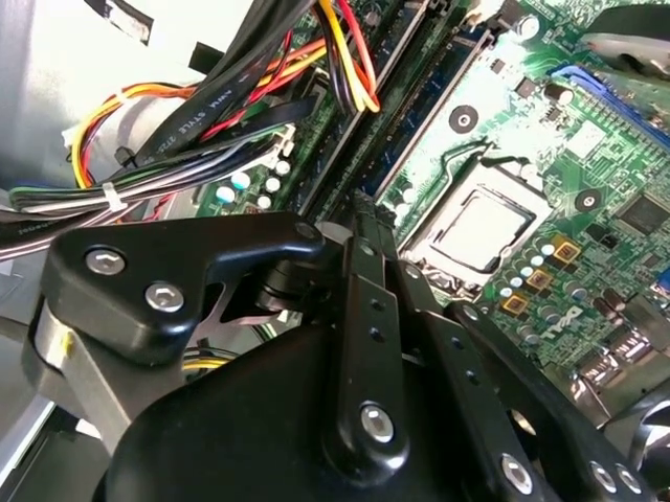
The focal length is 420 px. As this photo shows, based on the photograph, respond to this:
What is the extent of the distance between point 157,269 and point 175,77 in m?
0.13

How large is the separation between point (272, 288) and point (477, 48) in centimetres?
10.5

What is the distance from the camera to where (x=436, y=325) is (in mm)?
96

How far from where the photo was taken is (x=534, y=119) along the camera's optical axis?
0.17 m

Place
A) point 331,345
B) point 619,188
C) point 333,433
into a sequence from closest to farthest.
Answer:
point 333,433 → point 331,345 → point 619,188

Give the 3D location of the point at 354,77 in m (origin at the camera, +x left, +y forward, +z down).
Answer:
(-0.005, 0.098, -0.040)

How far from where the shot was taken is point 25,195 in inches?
4.33

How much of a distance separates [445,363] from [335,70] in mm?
72

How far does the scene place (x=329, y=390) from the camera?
70 millimetres

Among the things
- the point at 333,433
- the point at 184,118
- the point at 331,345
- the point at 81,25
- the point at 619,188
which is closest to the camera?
the point at 333,433

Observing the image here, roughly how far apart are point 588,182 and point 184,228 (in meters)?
0.18

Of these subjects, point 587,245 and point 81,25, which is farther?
point 587,245

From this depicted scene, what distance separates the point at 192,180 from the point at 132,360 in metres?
0.06

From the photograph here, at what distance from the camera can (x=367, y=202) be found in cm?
16.4

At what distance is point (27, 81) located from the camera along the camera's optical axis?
176 mm

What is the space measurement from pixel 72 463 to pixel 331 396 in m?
0.21

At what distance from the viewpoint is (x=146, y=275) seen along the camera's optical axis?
73 mm

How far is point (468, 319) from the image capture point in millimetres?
115

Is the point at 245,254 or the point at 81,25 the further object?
the point at 81,25

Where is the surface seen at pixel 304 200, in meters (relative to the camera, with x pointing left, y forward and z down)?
(0.011, 0.162, -0.019)

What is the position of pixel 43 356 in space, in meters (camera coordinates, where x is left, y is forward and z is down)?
(0.052, 0.074, 0.019)

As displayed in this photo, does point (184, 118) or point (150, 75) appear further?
point (150, 75)

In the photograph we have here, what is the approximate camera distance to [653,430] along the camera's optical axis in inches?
7.35
